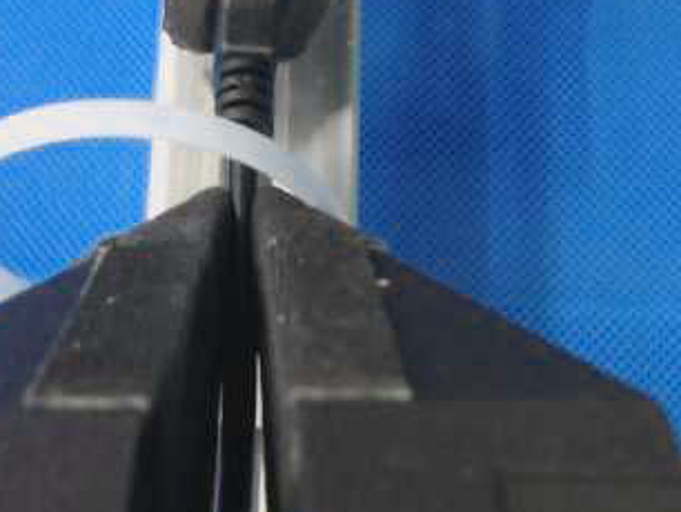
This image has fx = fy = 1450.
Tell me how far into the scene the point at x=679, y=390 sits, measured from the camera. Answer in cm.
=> It's roughly 21.9 cm from the lens.
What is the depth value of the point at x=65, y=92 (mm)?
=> About 232 mm from the camera.
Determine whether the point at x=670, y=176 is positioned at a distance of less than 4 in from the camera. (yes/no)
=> No.
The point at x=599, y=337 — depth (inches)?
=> Somewhere near 8.7 in.
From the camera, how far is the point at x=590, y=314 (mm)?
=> It's 223 mm away.
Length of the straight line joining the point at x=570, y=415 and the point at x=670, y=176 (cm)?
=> Estimated: 15.4 cm.
